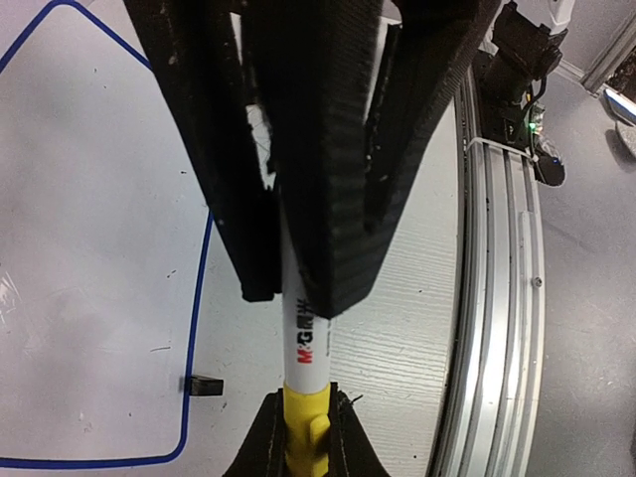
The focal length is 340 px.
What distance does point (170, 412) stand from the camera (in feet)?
0.689

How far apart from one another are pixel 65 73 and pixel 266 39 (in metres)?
0.225

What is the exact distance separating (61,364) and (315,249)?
0.642 feet

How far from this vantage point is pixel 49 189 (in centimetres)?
16.3

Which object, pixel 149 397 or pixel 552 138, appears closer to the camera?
pixel 149 397

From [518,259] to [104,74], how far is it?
0.411 m

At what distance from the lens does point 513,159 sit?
365 millimetres

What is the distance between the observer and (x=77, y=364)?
0.161 metres

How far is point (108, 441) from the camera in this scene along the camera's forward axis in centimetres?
16.1

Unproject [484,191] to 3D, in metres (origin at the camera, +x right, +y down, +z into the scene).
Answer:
(0.195, -0.046, 0.343)

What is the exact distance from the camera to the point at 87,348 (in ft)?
0.557

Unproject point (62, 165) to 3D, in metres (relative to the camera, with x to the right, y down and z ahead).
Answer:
(-0.155, -0.042, 0.171)

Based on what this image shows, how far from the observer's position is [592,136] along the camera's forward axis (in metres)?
0.418

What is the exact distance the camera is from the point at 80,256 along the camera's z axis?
17.8 centimetres

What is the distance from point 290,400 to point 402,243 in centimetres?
27.1

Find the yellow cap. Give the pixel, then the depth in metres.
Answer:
(305,422), 0.068 metres

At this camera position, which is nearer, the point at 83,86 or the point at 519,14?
the point at 83,86
